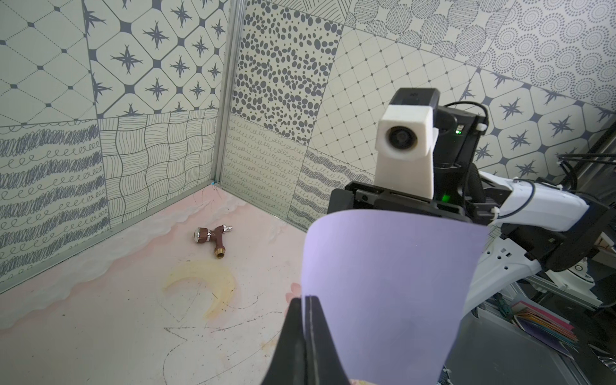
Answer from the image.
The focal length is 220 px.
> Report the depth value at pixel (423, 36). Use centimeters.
55.0 centimeters.
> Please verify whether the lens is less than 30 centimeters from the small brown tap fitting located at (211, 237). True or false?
false
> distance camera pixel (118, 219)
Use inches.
22.9 inches or so.
